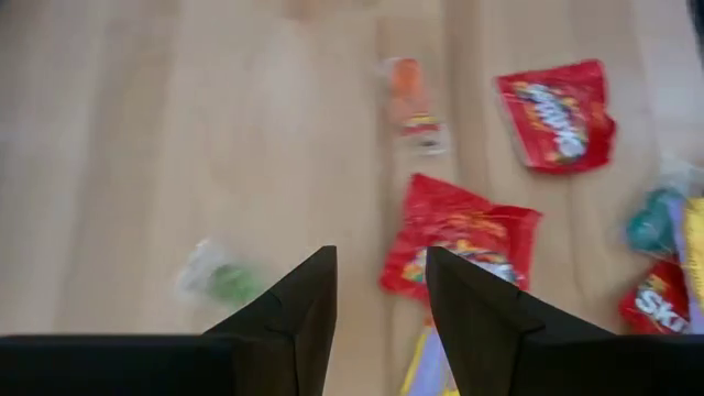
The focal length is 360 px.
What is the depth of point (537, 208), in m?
0.220
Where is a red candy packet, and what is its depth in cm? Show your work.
Location: (553, 99)
Edges: (515, 130), (605, 110)
Apparent span = √((605 − 515)² + (130 − 110)²) = 92 px
Physical span ≈ 5.7 cm
Depth = focal length × physical span / apparent span = 360 × 5.7 / 92 = 22.3 cm
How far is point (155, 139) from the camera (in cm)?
22.6
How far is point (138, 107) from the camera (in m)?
0.231
